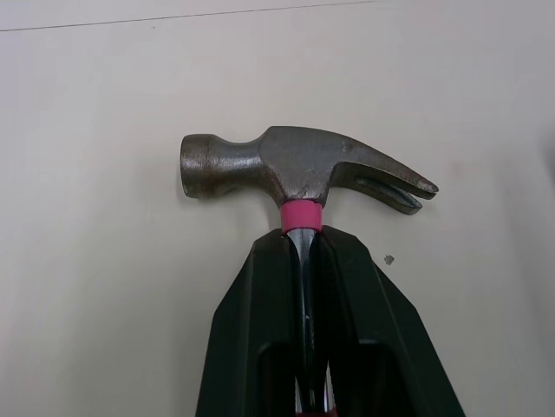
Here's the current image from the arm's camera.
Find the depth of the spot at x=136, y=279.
10.1cm.
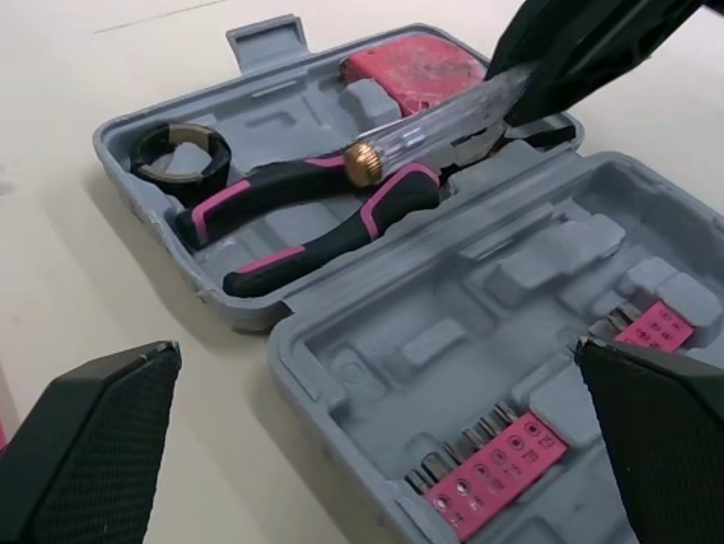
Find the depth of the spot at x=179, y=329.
20.0cm.
